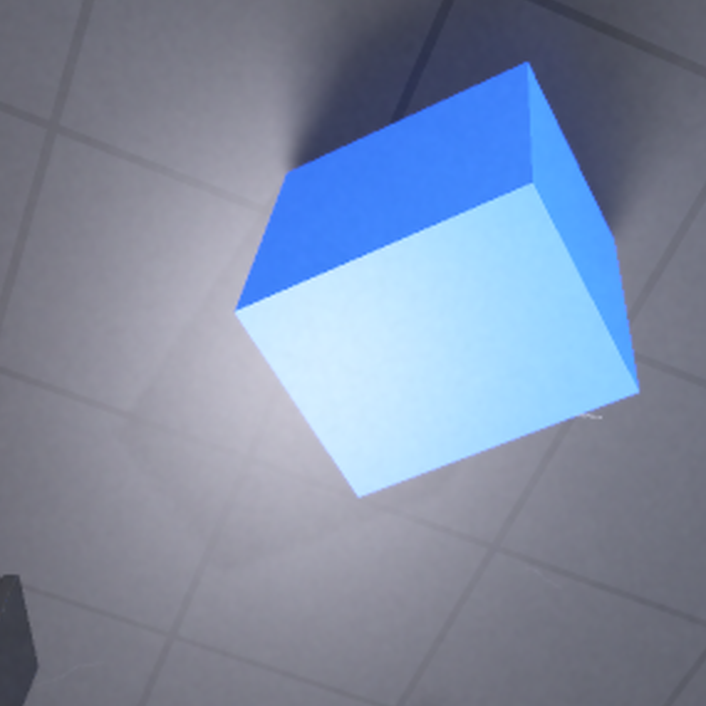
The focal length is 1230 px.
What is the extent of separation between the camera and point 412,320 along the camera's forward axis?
181 millimetres

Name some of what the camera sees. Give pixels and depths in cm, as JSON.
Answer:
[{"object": "block", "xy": [442, 286], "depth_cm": 17.8}]

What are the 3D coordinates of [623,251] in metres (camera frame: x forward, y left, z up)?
(0.227, -0.051, 0.019)

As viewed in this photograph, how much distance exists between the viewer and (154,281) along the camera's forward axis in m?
0.24

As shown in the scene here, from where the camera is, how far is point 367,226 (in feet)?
0.61

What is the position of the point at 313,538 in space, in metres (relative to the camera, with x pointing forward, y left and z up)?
(0.273, 0.009, -0.041)

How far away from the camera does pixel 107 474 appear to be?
0.882 feet

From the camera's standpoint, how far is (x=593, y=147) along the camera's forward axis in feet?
0.71

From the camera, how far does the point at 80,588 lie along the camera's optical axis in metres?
0.29

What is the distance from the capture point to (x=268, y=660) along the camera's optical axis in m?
0.29

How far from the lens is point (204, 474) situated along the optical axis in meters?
0.27
